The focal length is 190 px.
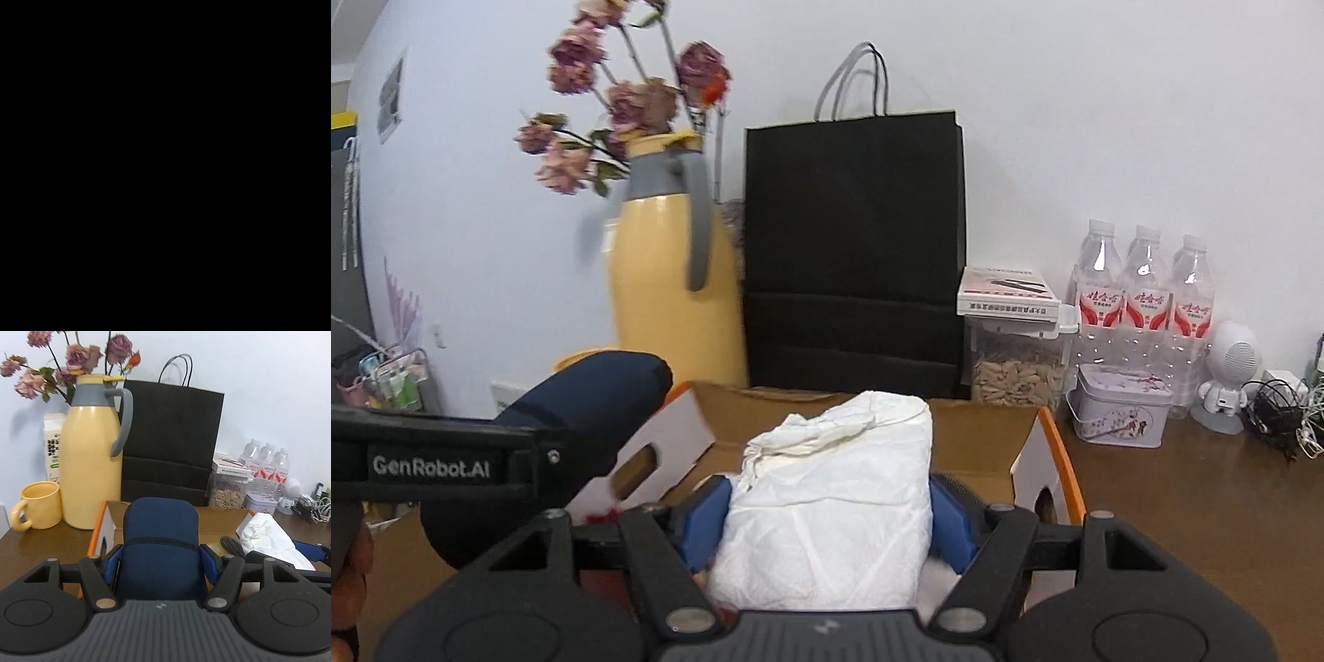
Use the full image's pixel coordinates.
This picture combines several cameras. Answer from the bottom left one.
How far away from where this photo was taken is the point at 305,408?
1.696 feet

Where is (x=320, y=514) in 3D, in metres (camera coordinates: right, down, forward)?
(0.647, 0.069, 0.598)

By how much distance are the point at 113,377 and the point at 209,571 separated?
336mm

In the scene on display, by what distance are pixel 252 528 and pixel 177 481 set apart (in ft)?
1.06

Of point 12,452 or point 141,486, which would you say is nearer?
point 141,486

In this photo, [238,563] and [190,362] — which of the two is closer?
[238,563]

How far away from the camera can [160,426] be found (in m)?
0.45

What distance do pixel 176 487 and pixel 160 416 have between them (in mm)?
189

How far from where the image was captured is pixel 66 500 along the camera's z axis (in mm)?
359

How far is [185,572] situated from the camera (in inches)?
4.52

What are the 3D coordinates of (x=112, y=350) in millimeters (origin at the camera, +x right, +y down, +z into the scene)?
(-108, -303, 296)

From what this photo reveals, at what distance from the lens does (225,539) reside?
325mm

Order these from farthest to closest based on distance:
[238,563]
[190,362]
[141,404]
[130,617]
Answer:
[190,362] → [141,404] → [238,563] → [130,617]

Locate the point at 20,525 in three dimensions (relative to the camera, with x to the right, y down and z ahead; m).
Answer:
(-0.293, 0.056, 0.298)

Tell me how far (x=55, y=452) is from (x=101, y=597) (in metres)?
0.43

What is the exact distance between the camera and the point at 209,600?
61 millimetres

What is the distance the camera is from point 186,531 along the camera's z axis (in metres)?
0.14

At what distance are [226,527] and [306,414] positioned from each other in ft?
1.85

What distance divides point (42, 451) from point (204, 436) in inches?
21.41

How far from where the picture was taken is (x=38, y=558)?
10.80 inches

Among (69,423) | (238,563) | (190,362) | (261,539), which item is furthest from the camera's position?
(190,362)

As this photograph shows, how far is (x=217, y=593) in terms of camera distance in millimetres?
65

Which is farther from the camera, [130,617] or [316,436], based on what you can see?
[316,436]
